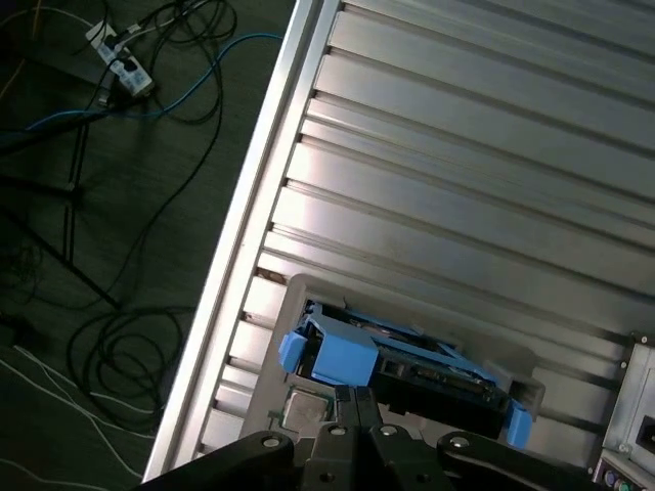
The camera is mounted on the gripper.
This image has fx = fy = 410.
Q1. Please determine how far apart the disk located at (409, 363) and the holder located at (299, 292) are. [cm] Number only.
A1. 15.8

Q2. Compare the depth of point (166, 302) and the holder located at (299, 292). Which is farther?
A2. point (166, 302)

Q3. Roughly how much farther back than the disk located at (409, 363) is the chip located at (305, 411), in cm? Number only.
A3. 13.3

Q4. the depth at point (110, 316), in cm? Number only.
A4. 119.3

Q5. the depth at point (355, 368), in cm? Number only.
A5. 18.5

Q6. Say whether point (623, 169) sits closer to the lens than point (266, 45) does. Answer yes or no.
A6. yes

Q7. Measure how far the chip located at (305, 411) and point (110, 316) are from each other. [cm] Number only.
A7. 107.3

